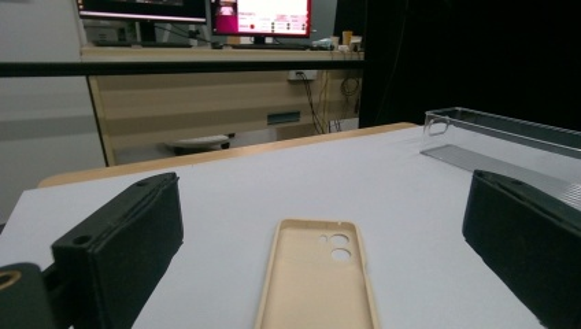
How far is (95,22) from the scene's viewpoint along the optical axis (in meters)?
1.635

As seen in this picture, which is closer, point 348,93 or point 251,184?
point 251,184

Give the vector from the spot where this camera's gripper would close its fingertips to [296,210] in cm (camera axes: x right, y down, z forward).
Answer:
(-0.3, 4.5, 22.5)

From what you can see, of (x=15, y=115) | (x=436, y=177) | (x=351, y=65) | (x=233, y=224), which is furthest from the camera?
(x=351, y=65)

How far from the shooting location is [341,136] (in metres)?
0.672

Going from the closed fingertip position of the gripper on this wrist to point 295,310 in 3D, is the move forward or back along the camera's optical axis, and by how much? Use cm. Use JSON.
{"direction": "forward", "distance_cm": 9.8}

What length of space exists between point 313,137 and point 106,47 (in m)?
1.076

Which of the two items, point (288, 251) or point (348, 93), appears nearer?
point (288, 251)

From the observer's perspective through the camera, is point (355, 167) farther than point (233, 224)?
Yes

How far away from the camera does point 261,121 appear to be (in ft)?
5.383

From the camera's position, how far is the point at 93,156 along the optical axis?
4.169ft

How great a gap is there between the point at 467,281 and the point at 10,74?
1159 mm

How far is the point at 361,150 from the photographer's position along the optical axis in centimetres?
53.2

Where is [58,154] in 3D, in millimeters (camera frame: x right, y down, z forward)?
(-946, -42, 1198)

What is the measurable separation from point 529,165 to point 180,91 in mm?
1323

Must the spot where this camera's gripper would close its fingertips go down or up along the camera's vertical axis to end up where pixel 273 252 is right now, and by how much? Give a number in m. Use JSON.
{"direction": "down", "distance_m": 0.070}

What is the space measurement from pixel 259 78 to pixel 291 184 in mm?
1241

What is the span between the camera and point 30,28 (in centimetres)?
101.4

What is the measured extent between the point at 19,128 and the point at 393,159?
4.400 feet

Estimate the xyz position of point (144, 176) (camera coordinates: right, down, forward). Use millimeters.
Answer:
(-201, 16, 407)

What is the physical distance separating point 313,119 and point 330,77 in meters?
0.267

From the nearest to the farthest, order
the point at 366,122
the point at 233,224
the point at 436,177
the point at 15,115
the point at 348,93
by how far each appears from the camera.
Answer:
the point at 233,224, the point at 436,177, the point at 15,115, the point at 366,122, the point at 348,93

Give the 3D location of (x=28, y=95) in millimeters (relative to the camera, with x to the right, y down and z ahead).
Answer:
(-966, -255, 1085)

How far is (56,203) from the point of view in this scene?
33.3 centimetres

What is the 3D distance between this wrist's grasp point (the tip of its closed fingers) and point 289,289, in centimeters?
14.6

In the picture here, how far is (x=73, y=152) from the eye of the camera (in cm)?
122.5

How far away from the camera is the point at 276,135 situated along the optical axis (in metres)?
2.197
